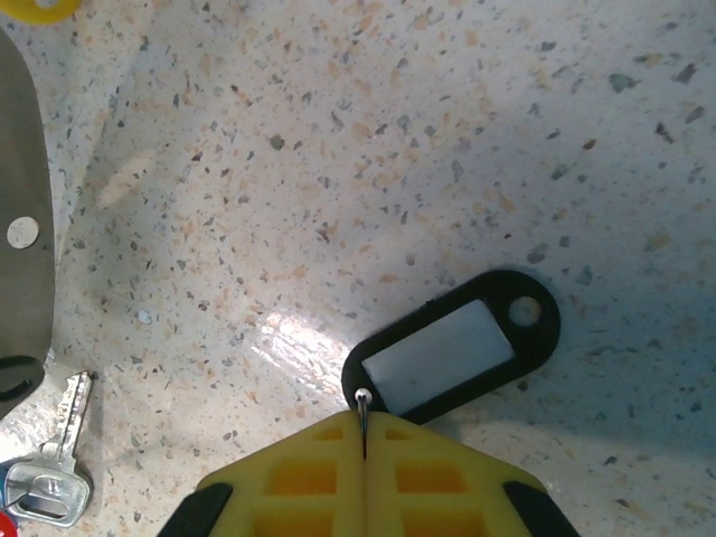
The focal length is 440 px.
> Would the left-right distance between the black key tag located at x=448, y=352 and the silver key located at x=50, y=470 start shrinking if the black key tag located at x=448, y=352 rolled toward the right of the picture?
no
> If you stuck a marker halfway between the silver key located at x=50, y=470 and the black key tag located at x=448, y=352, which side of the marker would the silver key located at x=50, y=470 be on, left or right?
left
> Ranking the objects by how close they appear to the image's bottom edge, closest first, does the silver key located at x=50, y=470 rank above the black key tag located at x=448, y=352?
yes
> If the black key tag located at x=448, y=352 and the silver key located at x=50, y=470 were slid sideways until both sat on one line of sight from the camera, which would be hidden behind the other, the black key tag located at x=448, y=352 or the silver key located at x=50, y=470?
the silver key
